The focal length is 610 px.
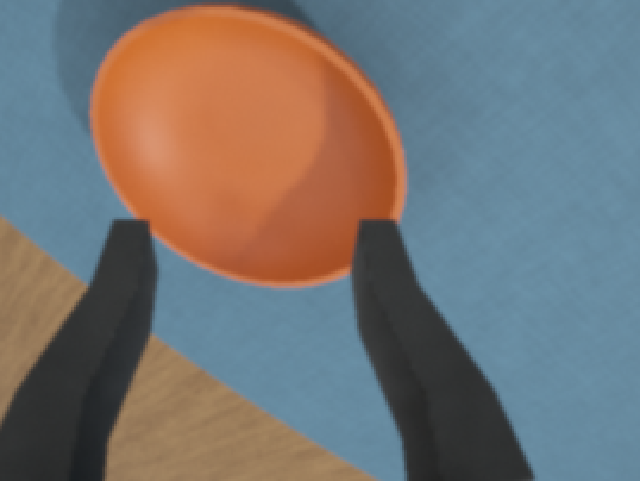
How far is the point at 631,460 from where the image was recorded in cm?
33.6

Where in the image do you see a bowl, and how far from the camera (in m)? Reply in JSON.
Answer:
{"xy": [246, 141], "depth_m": 0.241}

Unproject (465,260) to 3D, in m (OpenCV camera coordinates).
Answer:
(0.063, 0.010, 0.259)

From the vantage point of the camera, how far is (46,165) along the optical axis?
29.2 centimetres

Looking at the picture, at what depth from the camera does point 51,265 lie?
4.998 ft

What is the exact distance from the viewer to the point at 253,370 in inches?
14.24

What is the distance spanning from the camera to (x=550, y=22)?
0.181 meters

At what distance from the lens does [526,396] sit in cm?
31.3

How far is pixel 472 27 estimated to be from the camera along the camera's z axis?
7.45 inches

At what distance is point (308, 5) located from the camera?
19.9cm
